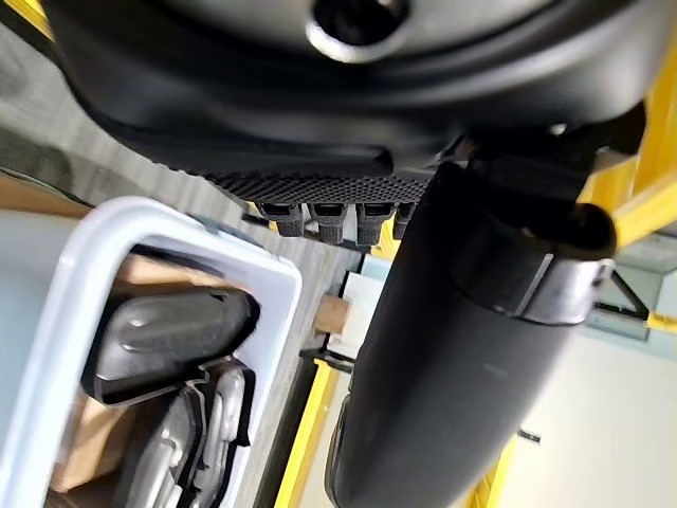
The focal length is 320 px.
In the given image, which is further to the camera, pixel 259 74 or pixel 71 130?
pixel 71 130

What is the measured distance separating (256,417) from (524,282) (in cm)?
64.5

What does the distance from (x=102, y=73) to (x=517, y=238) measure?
2.68 inches

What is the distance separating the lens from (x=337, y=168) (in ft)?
0.218

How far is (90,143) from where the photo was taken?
65.1 cm

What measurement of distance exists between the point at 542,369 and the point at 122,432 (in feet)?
1.710

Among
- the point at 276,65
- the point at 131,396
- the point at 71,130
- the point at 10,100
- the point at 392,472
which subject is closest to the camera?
the point at 276,65

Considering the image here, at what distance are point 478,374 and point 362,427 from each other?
32mm

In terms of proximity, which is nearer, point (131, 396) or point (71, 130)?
point (131, 396)

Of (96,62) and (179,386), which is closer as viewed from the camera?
(96,62)

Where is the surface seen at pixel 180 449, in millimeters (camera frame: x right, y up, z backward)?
(-251, -263, -461)

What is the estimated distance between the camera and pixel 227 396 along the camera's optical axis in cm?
54.7

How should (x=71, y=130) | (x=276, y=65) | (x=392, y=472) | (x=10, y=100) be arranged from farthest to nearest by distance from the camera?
(x=71, y=130) > (x=10, y=100) > (x=392, y=472) > (x=276, y=65)

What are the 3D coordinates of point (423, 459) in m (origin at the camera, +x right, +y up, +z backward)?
(0.015, -0.042, -0.070)

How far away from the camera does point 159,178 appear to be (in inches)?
32.15

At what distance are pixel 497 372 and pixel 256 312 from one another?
558 mm

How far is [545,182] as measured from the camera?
50mm

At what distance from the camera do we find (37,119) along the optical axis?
558 mm

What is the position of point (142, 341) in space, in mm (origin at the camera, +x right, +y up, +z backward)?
(-257, -90, -387)

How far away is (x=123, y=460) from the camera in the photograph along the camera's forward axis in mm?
408

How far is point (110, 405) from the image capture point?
35.9cm

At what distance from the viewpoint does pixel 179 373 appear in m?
0.453

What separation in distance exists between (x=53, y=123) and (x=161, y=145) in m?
0.776
